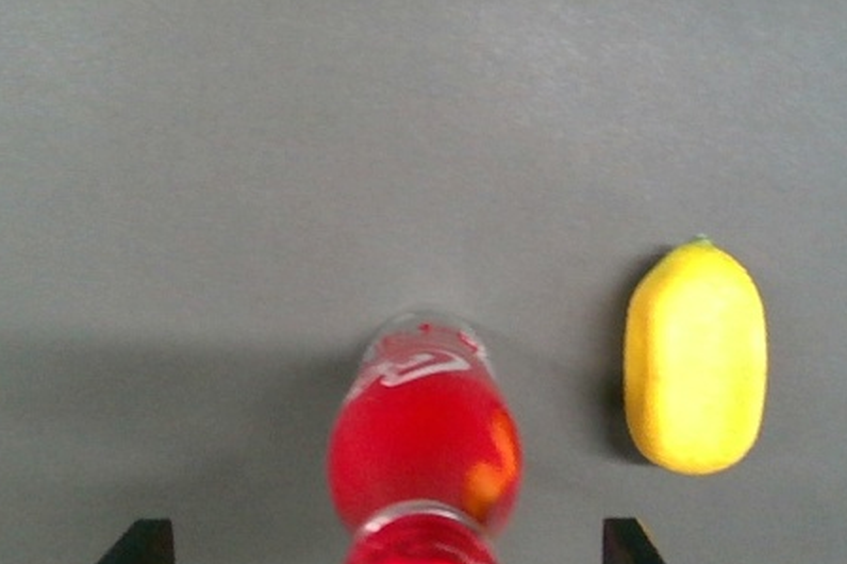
Operator: In the camera view, does sliding the bottle near 423,444 away from the lemon near 695,349 mean moving it right or left? Answer in JSON.
Robot: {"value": "left"}
Operator: Suppose the lemon near 695,349 were placed in the bottle near 423,444's spot. Would it appear smaller in the camera image than it does now? Answer in JSON.
Robot: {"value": "no"}
Operator: When pixel columns are numbered from the left, which object has the smaller column index, the bottle near 423,444 or the lemon near 695,349? Answer in JSON.
Robot: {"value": "the bottle"}
Operator: To stretch a string straight from the camera to one object, which needs the shorter string, the bottle near 423,444 or the lemon near 695,349? Answer in JSON.
Robot: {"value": "the bottle"}
Operator: Using the usual image convention with the origin at the top-left corner, which has a greater row index: the bottle near 423,444 or the lemon near 695,349? Answer in JSON.
Robot: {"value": "the bottle"}
